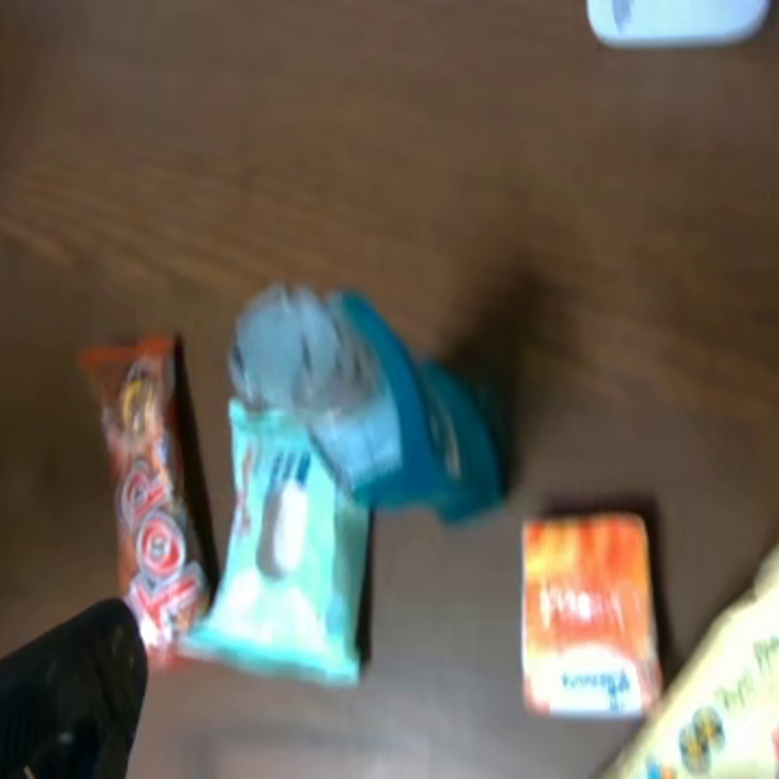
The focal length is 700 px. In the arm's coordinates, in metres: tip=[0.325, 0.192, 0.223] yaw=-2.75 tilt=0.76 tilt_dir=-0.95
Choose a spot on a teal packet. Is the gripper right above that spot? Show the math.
Teal packet: at (275, 628)
Spot straight below the gripper: (580, 619)
Error right in the picture ≈ -0.135 m
Error up in the picture ≈ -0.006 m
Picture right, in the arm's axes = (cos(yaw), sin(yaw)) = (cos(-2.75), sin(-2.75)) = (-0.924, -0.382)
Picture up, in the arm's axes = (-sin(yaw), cos(yaw)) = (0.382, -0.924)
Move = error right × picture right + error up × picture up = -0.135 × (-0.924, -0.382) + (-0.006) × (0.382, -0.924) = (0.122, 0.057) m
Target = tip + move = (0.325, 0.192) + (0.122, 0.057) = (0.447, 0.249) m
Length of the move = √(0.122² + 0.057²) = 0.135 m
Lined up (within 0.02 m)? 0.135 ≥ 0.02, so no
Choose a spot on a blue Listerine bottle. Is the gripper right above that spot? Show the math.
Blue Listerine bottle: at (323, 366)
Spot straight below the gripper: (580, 619)
Error right in the picture ≈ -0.054 m
Error up in the picture ≈ 0.063 m
Picture right, in the arm's axes = (cos(yaw), sin(yaw)) = (cos(-2.75), sin(-2.75)) = (-0.924, -0.382)
Picture up, in the arm's axes = (-sin(yaw), cos(yaw)) = (0.382, -0.924)
Move = error right × picture right + error up × picture up = -0.054 × (-0.924, -0.382) + 0.063 × (0.382, -0.924) = (0.074, -0.038) m
Target = tip + move = (0.325, 0.192) + (0.074, -0.038) = (0.399, 0.154) m
Length of the move = √(0.074² + (-0.038)²) = 0.083 m
Lined up (within 0.02 m)? 0.083 ≥ 0.02, so no
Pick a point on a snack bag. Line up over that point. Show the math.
Snack bag: at (593, 678)
Spot straight below the gripper: (580, 619)
Error right in the picture ≈ 0.004 m
Error up in the picture ≈ -0.022 m
Picture right, in the arm's axes = (cos(yaw), sin(yaw)) = (cos(-2.75), sin(-2.75)) = (-0.924, -0.382)
Picture up, in the arm's axes = (-sin(yaw), cos(yaw)) = (0.382, -0.924)
Move = error right × picture right + error up × picture up = 0.004 × (-0.924, -0.382) + (-0.022) × (0.382, -0.924) = (-0.012, 0.019) m
Target = tip + move = (0.325, 0.192) + (-0.012, 0.019) = (0.313, 0.211) m
Length of the move = √((-0.012)² + 0.019²) = 0.022 m
Lined up already (within 0.02 m)? 0.022 ≥ 0.02, so no
